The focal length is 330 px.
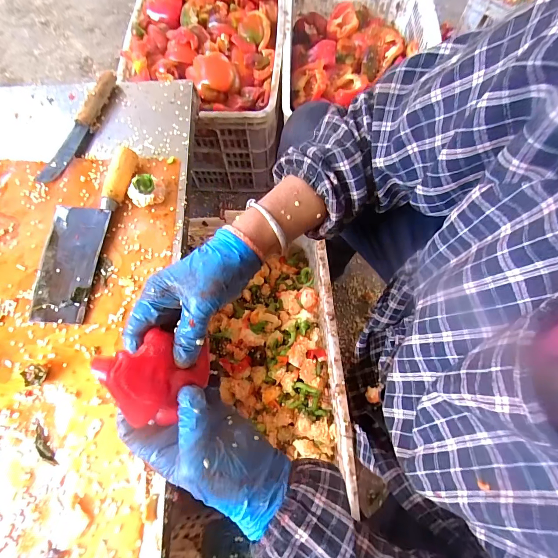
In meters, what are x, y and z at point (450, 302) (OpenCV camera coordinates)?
(0.131, 0.018, 0.249)

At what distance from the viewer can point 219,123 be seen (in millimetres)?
718

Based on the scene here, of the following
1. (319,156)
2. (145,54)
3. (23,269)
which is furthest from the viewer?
(145,54)

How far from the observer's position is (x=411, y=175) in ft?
0.999

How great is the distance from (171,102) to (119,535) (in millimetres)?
627

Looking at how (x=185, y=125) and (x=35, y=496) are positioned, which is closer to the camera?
(x=35, y=496)

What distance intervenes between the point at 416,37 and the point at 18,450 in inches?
47.45

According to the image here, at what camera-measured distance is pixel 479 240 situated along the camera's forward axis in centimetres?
23.5

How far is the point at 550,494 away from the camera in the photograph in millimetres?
170

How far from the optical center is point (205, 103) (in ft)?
2.388

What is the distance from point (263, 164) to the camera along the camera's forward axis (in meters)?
0.853

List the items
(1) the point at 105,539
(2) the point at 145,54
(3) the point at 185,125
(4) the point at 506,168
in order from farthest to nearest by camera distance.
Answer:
1. (2) the point at 145,54
2. (3) the point at 185,125
3. (1) the point at 105,539
4. (4) the point at 506,168

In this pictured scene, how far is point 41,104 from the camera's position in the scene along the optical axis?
573mm

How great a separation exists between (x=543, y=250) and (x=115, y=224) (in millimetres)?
499

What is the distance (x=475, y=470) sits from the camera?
0.210 metres

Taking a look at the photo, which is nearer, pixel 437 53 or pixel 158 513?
pixel 437 53

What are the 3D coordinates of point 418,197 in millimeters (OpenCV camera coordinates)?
(129, -75, 300)

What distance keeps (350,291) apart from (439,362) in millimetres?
589

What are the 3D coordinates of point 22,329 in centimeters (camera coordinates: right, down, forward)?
(-34.6, 6.8, 43.9)

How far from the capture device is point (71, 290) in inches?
17.62

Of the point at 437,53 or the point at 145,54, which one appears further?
the point at 145,54

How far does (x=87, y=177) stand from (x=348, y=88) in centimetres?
64.3

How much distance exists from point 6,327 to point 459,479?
542 mm
